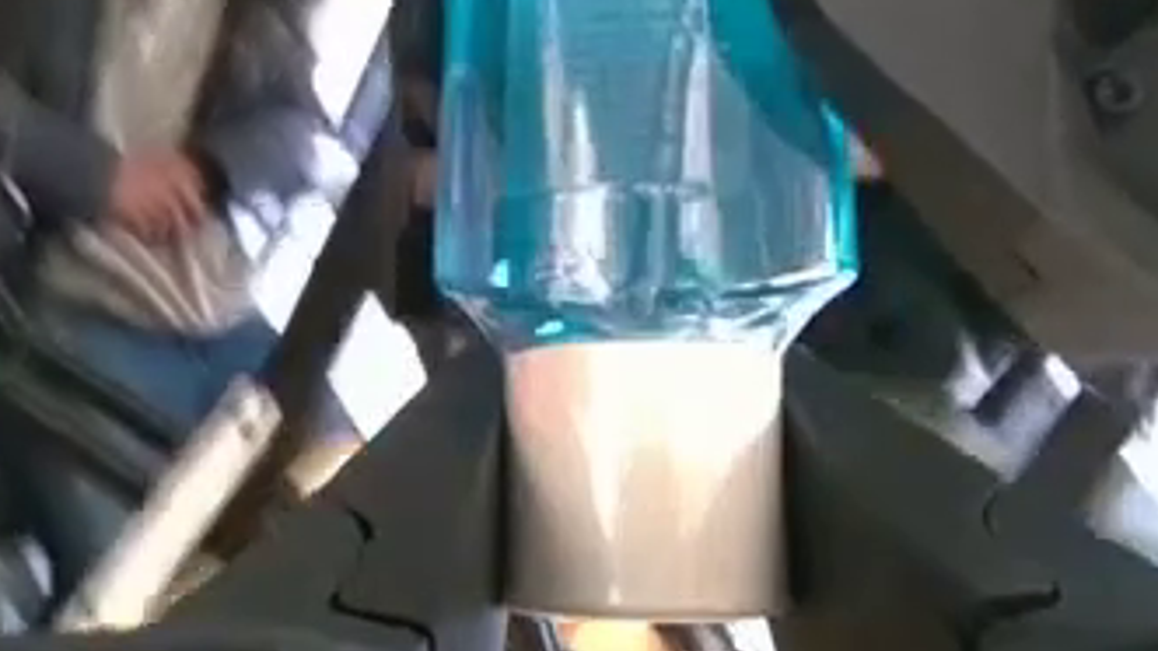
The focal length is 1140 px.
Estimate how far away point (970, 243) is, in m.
0.111
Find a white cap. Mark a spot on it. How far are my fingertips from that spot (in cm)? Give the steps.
Where the fingertips would meet: pixel (640, 380), depth ≈ 10.9 cm
White cap: pixel (641, 418), depth ≈ 8.1 cm
Ahead = object depth − fingertip depth = 8.1 − 10.9 = -2.8 cm
Right of the fingertips ≈ -0.3 cm
Down from the fingertips ≈ -0.2 cm
Straight-line distance = √(ahead² + right² + down²) = √((-2.8)² + (-0.3)² + (-0.2)²) = 2.8 cm
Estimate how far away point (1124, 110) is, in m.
0.122
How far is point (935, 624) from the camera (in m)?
0.062
